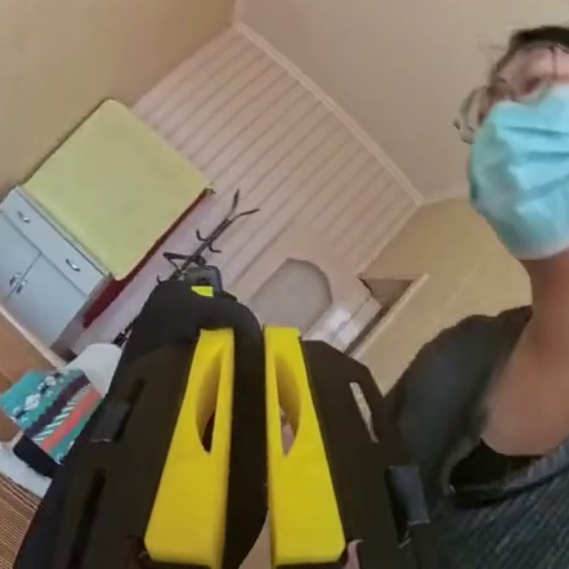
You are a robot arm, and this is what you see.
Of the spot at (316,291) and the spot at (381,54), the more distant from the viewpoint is the spot at (316,291).
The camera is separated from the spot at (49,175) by one hundred seventy-eight centimetres.
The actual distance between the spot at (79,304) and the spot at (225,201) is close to one hundred thirteen centimetres.
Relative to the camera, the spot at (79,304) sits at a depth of one hundred eighty-four centimetres.
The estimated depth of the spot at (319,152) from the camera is two hundred fifty-four centimetres.
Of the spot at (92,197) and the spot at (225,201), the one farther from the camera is the spot at (225,201).
